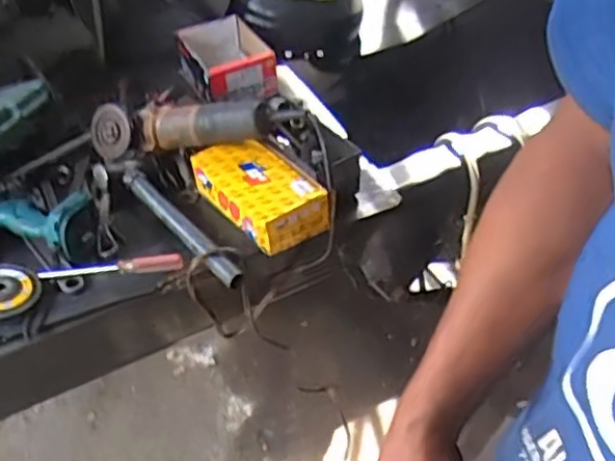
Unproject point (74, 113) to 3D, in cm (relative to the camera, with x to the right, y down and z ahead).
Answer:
(-36.2, -18.1, 106.4)

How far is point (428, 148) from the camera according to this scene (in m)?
1.072

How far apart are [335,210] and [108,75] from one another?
1.817ft

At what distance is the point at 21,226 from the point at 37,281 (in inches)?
3.57

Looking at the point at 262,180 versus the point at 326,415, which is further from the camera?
the point at 326,415

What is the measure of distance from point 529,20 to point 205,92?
80.1 cm

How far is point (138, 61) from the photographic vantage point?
4.106 feet

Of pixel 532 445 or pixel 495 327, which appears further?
pixel 495 327

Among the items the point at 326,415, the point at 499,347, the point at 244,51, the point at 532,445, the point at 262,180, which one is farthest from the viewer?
the point at 326,415

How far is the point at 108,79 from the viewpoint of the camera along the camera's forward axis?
1232 mm

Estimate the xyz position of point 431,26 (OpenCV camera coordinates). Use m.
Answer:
(0.246, -0.406, 1.397)

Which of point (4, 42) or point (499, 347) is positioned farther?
point (4, 42)

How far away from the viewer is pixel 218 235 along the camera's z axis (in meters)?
0.943

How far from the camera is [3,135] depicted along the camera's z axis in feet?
3.083

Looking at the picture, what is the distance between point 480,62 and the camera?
5.100 feet

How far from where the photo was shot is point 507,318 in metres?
0.452

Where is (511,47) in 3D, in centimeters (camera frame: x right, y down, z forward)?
(45.7, -41.0, 157.7)

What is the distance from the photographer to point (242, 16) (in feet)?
4.004

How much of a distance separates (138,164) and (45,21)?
55.3cm

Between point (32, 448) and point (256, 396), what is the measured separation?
0.485 meters

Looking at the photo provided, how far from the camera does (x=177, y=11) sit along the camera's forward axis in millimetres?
1244

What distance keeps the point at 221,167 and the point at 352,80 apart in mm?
529

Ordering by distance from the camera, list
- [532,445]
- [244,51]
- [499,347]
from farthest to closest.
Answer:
[244,51], [499,347], [532,445]
